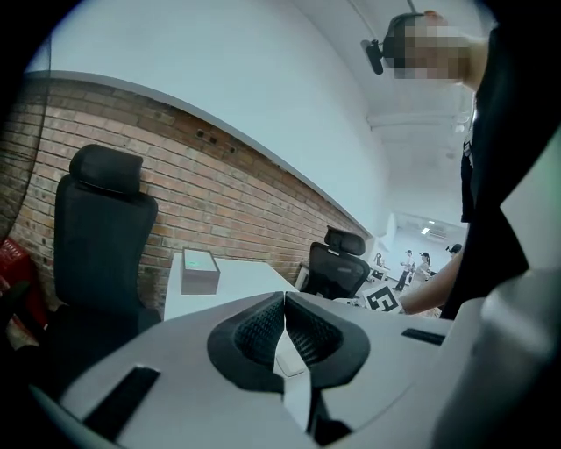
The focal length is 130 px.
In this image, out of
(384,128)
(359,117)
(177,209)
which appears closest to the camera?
(177,209)

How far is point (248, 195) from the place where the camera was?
2.642 ft

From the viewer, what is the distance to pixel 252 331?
0.063 meters

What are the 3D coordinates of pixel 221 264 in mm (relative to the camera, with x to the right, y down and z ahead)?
(-345, 212, 687)

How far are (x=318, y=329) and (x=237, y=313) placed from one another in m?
0.048

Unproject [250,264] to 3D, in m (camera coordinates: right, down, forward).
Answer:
(-0.217, 0.251, 0.845)

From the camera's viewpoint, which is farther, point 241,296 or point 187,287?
point 241,296

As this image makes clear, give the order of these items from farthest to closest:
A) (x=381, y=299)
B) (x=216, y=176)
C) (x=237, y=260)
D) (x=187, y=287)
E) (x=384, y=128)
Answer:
(x=384, y=128) → (x=237, y=260) → (x=216, y=176) → (x=187, y=287) → (x=381, y=299)

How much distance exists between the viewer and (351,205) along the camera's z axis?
147.5cm

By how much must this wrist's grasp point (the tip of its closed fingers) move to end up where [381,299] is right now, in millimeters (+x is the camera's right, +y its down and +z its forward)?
(191, 94, 101)

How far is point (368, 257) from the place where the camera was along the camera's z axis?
258.8 centimetres

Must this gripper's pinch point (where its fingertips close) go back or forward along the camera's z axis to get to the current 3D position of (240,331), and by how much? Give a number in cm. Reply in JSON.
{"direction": "back", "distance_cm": 5.4}

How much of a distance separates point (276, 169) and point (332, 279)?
90.9 cm

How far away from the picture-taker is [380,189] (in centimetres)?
222.4

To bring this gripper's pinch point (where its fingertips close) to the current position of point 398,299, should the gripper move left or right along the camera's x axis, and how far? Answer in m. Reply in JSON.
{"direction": "right", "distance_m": 0.213}

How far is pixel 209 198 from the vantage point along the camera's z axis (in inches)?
26.19

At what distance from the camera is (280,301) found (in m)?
0.094

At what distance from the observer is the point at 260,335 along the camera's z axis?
69 mm

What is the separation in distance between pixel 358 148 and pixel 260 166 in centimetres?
127.1

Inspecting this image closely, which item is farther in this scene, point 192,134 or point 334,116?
point 334,116

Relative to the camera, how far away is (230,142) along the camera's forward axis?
65.3 cm

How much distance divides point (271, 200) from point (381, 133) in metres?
2.475

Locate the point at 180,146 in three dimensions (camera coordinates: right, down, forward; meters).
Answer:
(-0.511, -0.401, 0.499)

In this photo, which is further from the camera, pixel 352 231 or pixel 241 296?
pixel 352 231

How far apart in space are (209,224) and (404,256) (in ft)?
16.648

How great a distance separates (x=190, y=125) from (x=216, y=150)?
7.61 inches

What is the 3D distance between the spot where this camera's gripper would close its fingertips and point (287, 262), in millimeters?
1101
